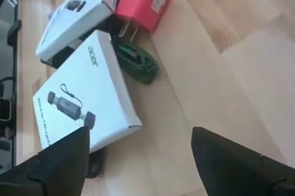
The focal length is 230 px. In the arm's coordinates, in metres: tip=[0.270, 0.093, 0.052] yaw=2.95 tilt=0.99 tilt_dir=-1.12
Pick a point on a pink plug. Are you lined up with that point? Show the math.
Pink plug: pixel (141, 2)
Where the gripper would land if lowered straight down: (204, 151)
Error right in the picture ≈ -0.024 m
Error up in the picture ≈ 0.126 m
Picture right, in the arm's axes = (cos(yaw), sin(yaw)) = (cos(2.95), sin(2.95)) = (-0.982, 0.190)
Picture up, in the arm's axes = (-sin(yaw), cos(yaw)) = (-0.190, -0.982)
Move = error right × picture right + error up × picture up = -0.024 × (-0.982, 0.190) + 0.126 × (-0.190, -0.982) = (0.000, -0.128) m
Goal = tip + move = (0.270, 0.093) + (0.000, -0.128) = (0.270, -0.035) m
Length of the move = √(0.000² + (-0.128)²) = 0.128 m
Lined up (within 0.02 m)? 0.128 ≥ 0.02, so no
